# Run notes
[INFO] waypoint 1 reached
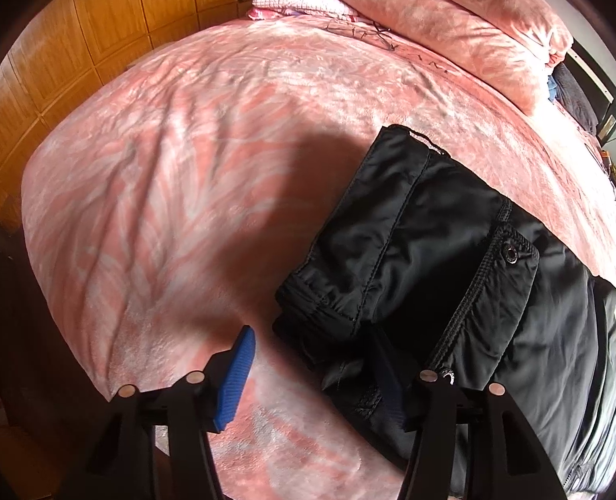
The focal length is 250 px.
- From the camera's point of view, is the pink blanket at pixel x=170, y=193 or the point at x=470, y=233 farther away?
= pink blanket at pixel x=170, y=193
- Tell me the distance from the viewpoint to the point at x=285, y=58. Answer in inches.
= 10.2
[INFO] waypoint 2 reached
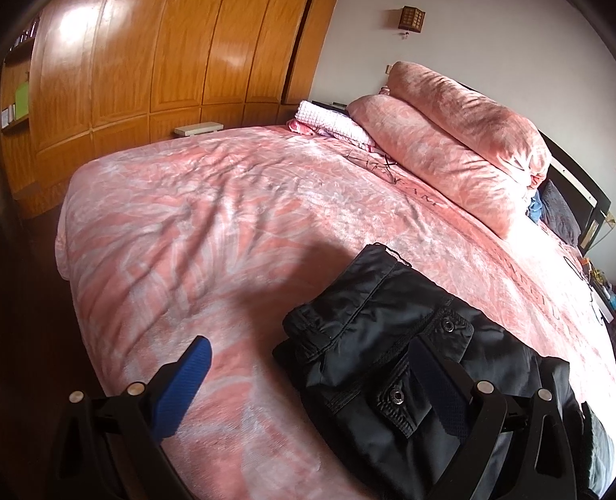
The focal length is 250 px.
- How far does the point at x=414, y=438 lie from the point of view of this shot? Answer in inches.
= 4.4
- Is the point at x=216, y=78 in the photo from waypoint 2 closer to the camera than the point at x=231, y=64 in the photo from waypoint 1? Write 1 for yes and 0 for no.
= 0
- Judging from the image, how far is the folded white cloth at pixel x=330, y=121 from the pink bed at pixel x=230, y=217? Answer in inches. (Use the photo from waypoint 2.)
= 23.1
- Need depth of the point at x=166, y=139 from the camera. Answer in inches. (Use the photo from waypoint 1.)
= 7.1
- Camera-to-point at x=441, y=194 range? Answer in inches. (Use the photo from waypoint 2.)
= 24.2
